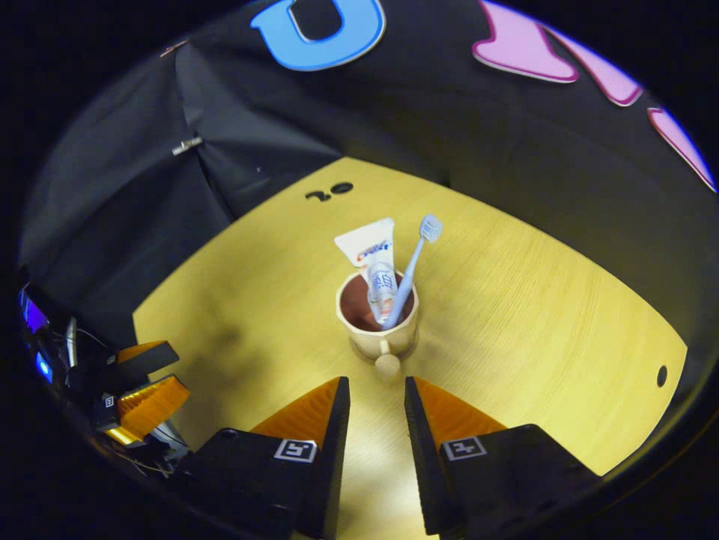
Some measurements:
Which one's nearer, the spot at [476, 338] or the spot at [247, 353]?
The spot at [476, 338]
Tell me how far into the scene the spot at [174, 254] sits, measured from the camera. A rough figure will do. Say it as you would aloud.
Thirty-two inches
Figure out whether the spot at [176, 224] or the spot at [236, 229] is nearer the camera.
The spot at [236, 229]
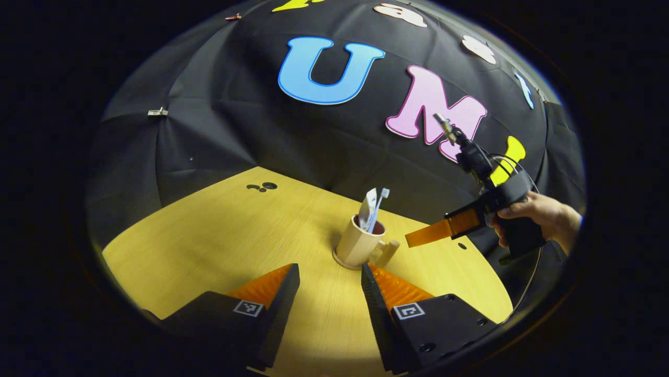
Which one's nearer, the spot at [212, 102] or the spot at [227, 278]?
The spot at [227, 278]
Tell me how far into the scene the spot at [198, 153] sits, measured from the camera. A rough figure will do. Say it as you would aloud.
Nineteen inches
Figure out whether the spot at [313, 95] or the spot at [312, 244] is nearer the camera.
The spot at [312, 244]
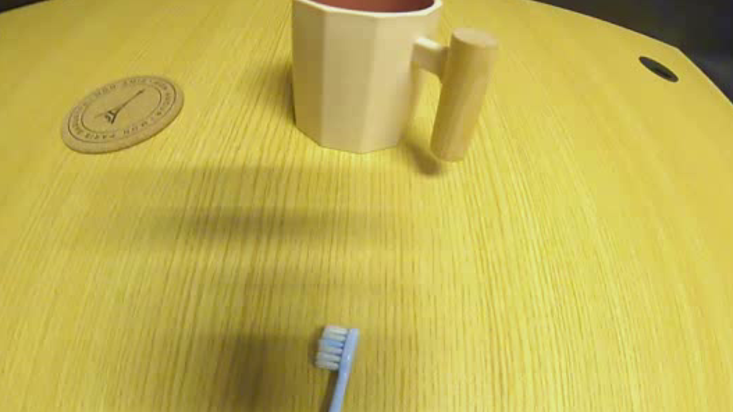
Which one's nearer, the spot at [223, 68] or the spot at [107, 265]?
The spot at [107, 265]
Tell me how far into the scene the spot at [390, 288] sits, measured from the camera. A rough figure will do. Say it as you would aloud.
Eight inches
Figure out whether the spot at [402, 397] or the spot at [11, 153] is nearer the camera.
The spot at [402, 397]
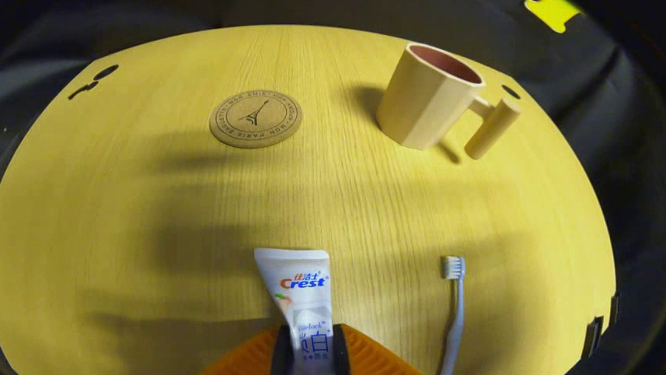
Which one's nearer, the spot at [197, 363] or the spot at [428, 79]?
The spot at [197, 363]
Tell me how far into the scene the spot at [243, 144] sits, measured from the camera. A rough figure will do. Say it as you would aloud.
Eight inches
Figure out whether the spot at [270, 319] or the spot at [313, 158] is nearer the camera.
The spot at [270, 319]
